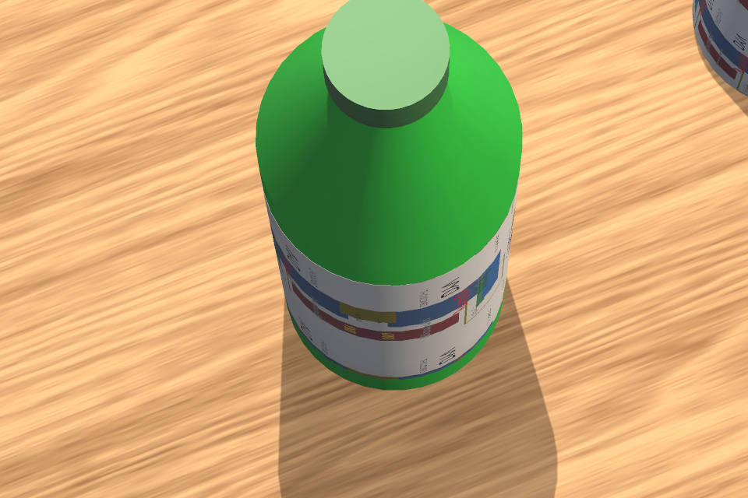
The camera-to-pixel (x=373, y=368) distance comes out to 0.725 meters.
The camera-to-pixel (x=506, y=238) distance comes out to 0.667 meters.
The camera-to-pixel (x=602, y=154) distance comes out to 0.771 meters.
